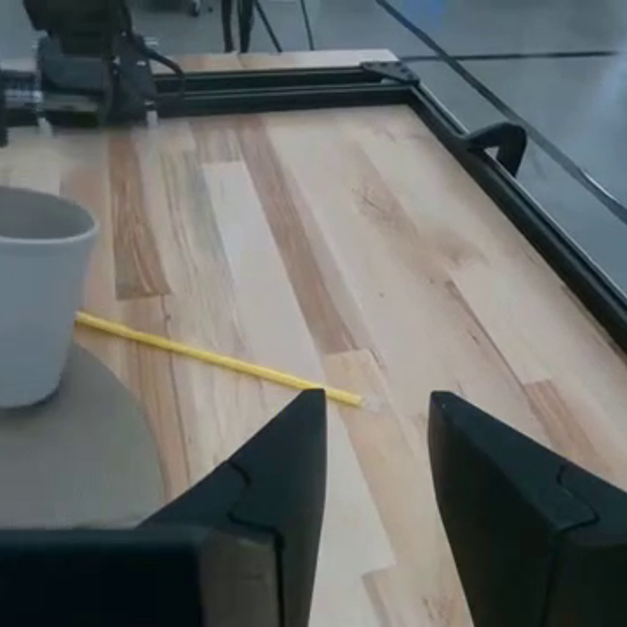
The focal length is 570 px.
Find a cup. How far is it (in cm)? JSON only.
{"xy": [16, 249], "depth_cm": 26.9}
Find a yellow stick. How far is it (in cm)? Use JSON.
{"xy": [209, 356], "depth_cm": 37.9}
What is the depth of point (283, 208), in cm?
51.3
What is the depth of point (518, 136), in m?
0.60
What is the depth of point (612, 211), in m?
2.23
